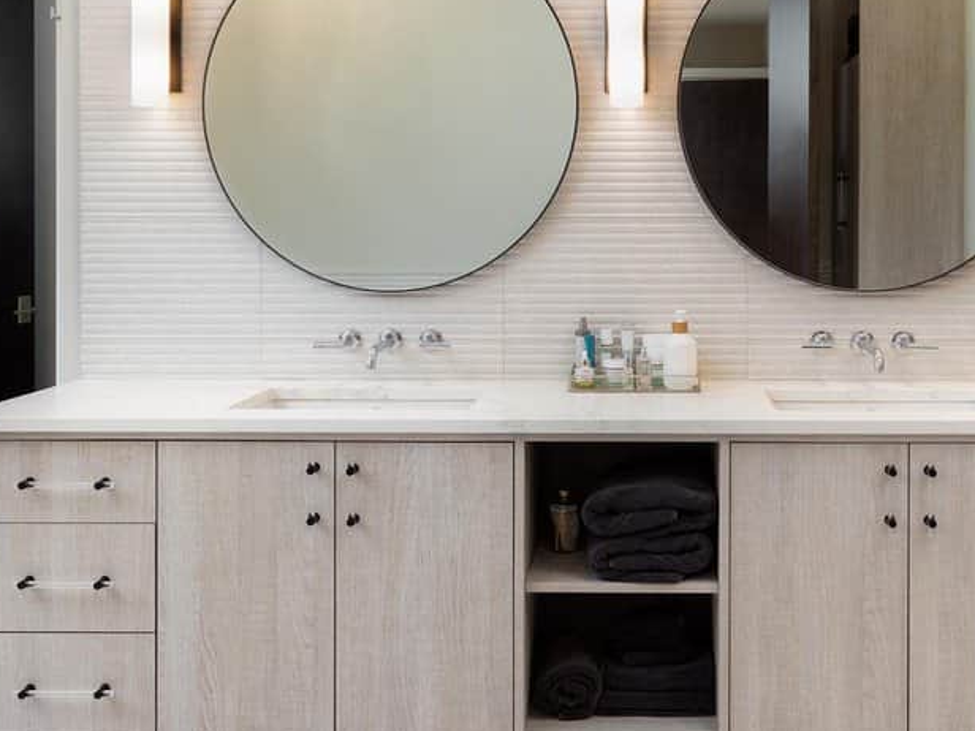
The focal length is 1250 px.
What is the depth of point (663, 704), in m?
2.56
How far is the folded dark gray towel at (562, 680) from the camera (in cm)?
252.3
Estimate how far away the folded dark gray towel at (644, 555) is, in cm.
247.3
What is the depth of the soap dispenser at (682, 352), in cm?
276.2
